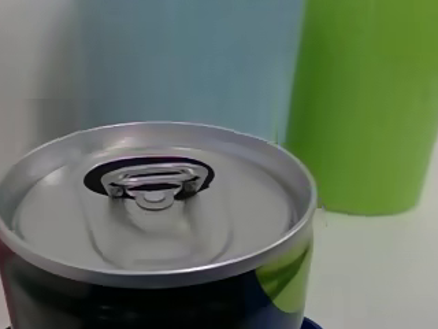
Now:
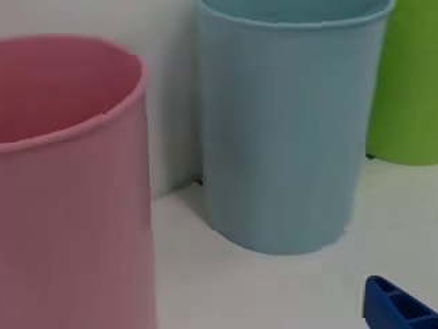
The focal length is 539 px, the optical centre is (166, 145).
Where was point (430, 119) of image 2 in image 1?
[376, 159]
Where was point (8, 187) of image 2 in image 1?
out of view
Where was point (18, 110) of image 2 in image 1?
out of view
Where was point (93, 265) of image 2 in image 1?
out of view
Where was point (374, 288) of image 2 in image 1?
on the gripper
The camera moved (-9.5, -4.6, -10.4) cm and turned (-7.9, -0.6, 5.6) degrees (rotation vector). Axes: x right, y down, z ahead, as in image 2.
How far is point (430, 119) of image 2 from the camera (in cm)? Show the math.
In image 1: (376, 159)
Lens distortion: small
With the camera's turn undone = (376, 159) rotated by (7.9, 0.6, -5.6) degrees = (381, 63)
Parallax in y = 63 − 119 = -56 px
Pixels from centre = 63 − 145 = -82 px
Depth = (focal length × move down − pixels from centre × move ahead) / parallax = (539 × (-4.6) − (-82) × (-10.4)) / (-56) = (-2479.4 − 852.8) / (-56) = -3332.2 / (-56) = 59.5 cm
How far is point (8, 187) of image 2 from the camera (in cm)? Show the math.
In image 1: out of view, so can't triangulate
Depth by eye ≈ 27.4 cm
